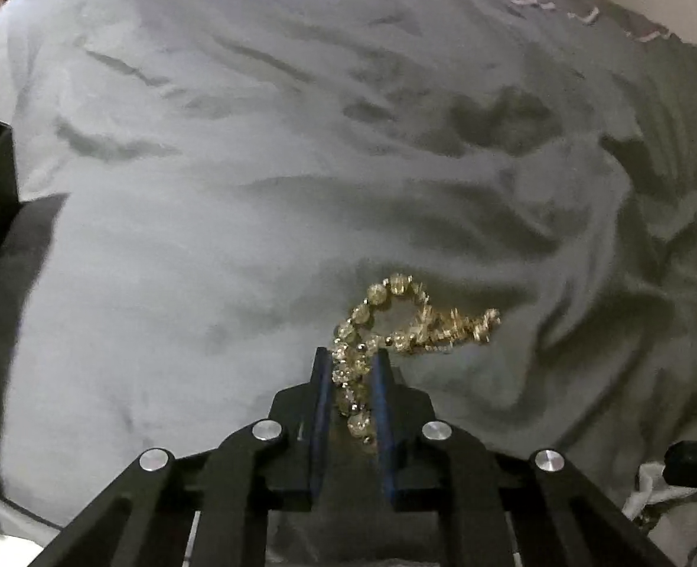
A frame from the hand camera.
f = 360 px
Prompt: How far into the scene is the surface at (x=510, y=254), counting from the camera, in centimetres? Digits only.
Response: 15.7

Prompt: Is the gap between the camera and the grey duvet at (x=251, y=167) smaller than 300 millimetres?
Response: Yes.

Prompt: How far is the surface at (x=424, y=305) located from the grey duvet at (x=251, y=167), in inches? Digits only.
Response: 3.9

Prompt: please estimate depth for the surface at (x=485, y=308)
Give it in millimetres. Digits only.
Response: 147

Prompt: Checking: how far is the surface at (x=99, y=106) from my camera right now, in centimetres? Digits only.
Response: 16.2

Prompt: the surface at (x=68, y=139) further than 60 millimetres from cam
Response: Yes.

